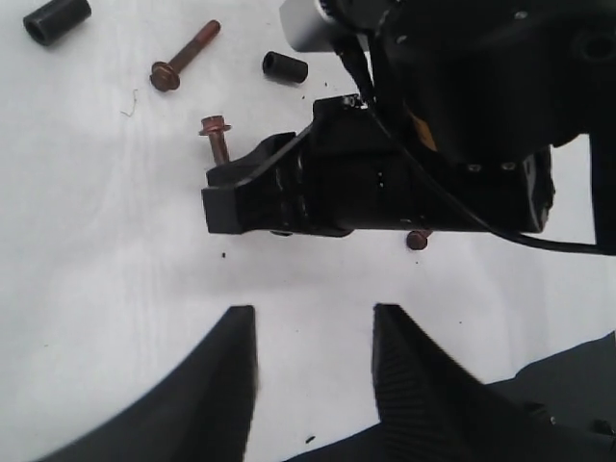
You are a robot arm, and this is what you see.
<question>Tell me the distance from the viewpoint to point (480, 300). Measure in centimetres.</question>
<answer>51.9 centimetres</answer>
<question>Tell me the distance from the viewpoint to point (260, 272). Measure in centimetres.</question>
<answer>34.4 centimetres</answer>
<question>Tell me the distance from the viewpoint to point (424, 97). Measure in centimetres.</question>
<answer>15.1 centimetres</answer>
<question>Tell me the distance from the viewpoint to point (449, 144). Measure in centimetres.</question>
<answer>15.9 centimetres</answer>
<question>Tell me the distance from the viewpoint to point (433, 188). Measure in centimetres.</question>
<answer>18.1 centimetres</answer>
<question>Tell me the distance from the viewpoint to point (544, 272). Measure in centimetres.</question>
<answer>62.1 centimetres</answer>
